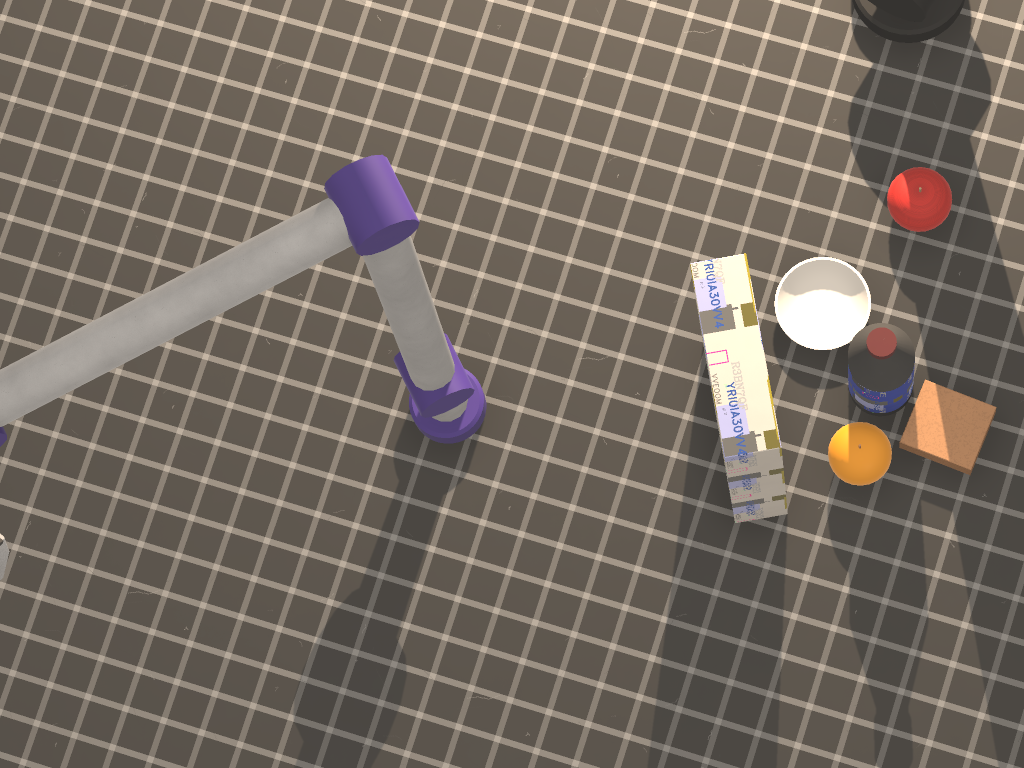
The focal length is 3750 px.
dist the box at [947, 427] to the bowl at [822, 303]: 0.19m
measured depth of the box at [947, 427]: 3.87m
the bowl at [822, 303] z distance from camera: 3.94m
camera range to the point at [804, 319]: 3.94m
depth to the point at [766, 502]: 3.82m
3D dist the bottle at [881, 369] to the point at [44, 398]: 0.89m
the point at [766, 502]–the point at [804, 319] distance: 0.23m
